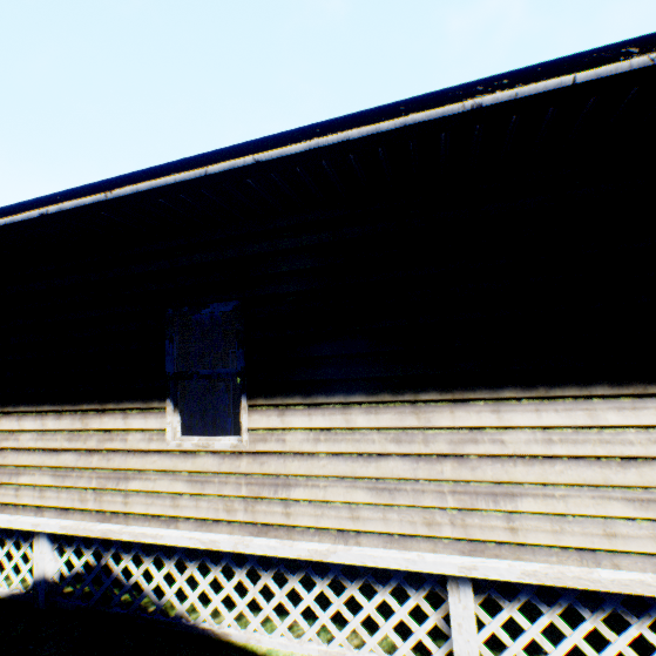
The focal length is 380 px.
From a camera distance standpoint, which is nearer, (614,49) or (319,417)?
(614,49)

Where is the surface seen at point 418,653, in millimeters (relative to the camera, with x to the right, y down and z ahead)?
(853, 3105, 3733)

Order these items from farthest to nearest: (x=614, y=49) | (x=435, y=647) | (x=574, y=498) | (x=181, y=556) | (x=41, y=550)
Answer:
(x=41, y=550)
(x=181, y=556)
(x=435, y=647)
(x=574, y=498)
(x=614, y=49)

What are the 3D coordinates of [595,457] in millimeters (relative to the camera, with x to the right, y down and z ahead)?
(2150, 1037, 3146)

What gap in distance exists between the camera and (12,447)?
16.4 feet

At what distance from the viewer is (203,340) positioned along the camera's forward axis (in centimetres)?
824

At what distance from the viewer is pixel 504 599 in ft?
11.0

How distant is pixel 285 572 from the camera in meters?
3.91

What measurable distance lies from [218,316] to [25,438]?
4574mm

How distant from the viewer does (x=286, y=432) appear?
3.90 m

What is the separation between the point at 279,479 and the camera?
3.89m

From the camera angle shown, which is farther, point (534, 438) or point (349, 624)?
point (349, 624)

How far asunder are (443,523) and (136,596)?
3.66 metres

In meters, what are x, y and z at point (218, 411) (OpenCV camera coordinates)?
(-2.52, 1.90, 8.59)

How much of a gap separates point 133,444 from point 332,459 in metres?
2.46

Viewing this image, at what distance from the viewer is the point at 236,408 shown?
15.2 m

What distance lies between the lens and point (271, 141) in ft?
8.86

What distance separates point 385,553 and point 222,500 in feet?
5.77

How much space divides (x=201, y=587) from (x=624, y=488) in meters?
4.17

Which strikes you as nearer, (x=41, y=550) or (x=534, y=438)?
(x=534, y=438)

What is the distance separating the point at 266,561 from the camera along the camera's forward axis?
3.98 metres

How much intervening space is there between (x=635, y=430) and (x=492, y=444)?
106cm

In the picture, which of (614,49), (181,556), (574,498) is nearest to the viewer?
(614,49)
